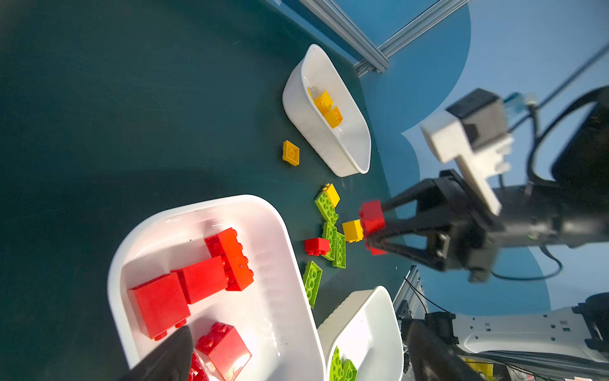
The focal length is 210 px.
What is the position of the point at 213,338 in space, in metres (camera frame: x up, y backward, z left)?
(-0.121, -0.210, 0.087)

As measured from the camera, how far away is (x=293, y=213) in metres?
0.359

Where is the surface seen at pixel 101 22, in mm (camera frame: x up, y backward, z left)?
(169, -210, 195)

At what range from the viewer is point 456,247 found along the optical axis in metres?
0.192

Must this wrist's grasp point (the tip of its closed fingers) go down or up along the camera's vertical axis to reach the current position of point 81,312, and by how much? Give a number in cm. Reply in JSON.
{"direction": "down", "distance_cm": 2.4}

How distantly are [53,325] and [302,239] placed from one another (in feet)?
0.915

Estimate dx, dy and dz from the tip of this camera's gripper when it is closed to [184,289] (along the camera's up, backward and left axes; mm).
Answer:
(-19, -98, 104)

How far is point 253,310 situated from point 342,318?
0.155 m

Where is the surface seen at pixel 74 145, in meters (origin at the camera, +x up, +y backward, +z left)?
(0.047, -0.177, 0.188)

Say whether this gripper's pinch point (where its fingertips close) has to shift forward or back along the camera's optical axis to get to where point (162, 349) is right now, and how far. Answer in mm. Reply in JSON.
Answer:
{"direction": "back", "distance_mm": 18}

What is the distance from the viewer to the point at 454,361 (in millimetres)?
69

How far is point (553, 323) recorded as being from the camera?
0.380 m

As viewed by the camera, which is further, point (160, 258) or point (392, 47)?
point (392, 47)

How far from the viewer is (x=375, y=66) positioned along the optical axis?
2.324 ft

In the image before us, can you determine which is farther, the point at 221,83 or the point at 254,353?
the point at 221,83

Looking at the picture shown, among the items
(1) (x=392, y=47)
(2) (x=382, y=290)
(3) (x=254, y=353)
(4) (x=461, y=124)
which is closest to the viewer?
(4) (x=461, y=124)

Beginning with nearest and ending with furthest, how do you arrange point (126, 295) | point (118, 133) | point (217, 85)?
point (126, 295) < point (118, 133) < point (217, 85)

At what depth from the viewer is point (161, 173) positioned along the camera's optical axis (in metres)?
0.222

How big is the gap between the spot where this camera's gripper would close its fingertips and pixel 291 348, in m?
0.211

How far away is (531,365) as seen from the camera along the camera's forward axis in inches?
21.91

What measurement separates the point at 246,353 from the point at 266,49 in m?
0.446

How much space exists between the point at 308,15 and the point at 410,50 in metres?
0.389

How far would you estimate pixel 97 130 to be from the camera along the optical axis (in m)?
0.190

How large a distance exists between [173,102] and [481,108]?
0.963 ft

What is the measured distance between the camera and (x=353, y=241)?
491 mm

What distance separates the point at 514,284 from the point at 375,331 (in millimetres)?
545

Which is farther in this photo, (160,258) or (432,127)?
(160,258)
